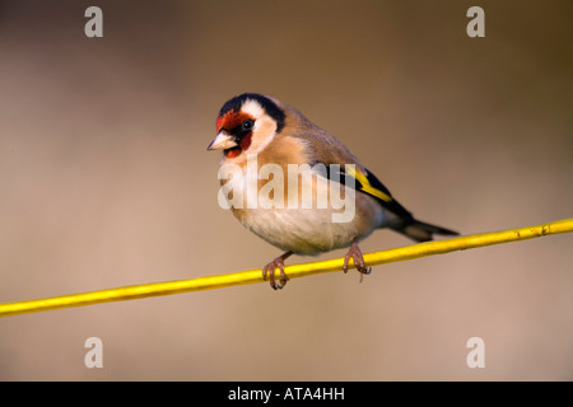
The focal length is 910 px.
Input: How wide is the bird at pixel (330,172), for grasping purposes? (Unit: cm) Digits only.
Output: 6.4
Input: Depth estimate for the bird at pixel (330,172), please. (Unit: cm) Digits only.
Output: 37.9
